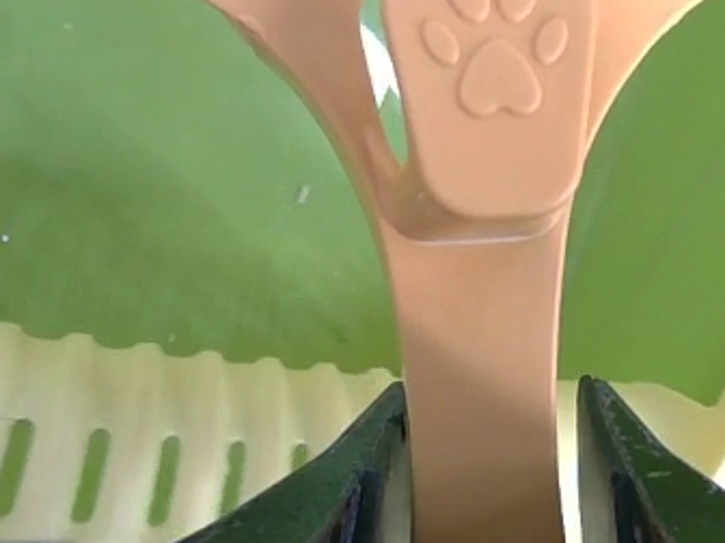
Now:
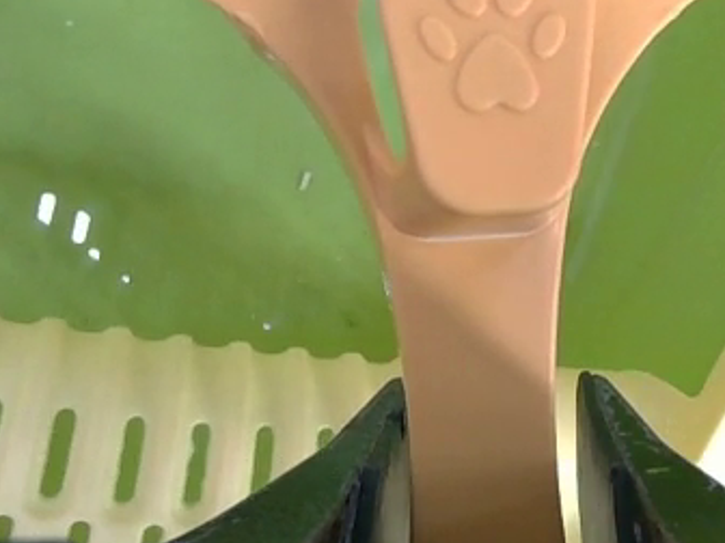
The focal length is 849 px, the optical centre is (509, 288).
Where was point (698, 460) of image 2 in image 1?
[712, 466]
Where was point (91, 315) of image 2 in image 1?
[79, 331]
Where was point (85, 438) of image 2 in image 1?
[121, 457]
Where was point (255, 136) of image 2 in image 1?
[255, 148]
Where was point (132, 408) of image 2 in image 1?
[169, 425]
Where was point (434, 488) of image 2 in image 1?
moved
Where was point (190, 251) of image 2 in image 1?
[185, 264]
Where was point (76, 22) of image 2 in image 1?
[77, 26]
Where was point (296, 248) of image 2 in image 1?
[292, 262]
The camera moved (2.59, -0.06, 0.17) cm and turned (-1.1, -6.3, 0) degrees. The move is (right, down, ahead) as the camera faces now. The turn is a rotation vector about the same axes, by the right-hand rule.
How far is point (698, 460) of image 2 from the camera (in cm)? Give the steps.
Match in image 1: (712, 466)
Lens distortion: small
Corrected for the turn = (712, 466) rotated by (1.1, 6.3, 0) degrees = (813, 455)
Parallax in x = 813 - 698 = 115 px
Pixels from centre = 813 - 509 = 304 px
Depth = (focal length * move right - pixels from centre * move ahead) / parallax = (849 * 2.59 - 304 * 0.17) / 115 = (2198.91 - 51.68) / 115 = 2147.23 / 115 = 18.7 cm
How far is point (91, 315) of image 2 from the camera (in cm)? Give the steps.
Match in image 1: (79, 331)
Lens distortion: small
Corrected for the turn = (79, 331) rotated by (1.1, 6.3, 0) degrees = (191, 313)
Parallax in x = 191 - 91 = 100 px
Pixels from centre = 191 - 509 = -318 px
Depth = (focal length * move right - pixels from centre * move ahead) / parallax = (849 * 2.59 - (-318) * 0.17) / 100 = (2198.91 - (-54.06)) / 100 = 2252.97 / 100 = 22.5 cm
